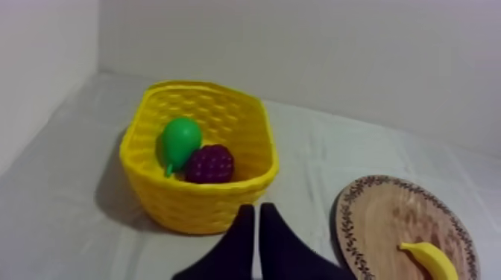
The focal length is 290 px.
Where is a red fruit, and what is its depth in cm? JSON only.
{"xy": [209, 168], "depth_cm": 39.1}
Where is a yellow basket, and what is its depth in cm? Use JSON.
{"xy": [194, 208], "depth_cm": 31.0}
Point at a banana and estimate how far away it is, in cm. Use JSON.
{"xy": [429, 255], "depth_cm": 35.9}
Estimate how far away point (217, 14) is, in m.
0.595
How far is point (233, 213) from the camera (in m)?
0.336
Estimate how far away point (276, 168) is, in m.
0.326
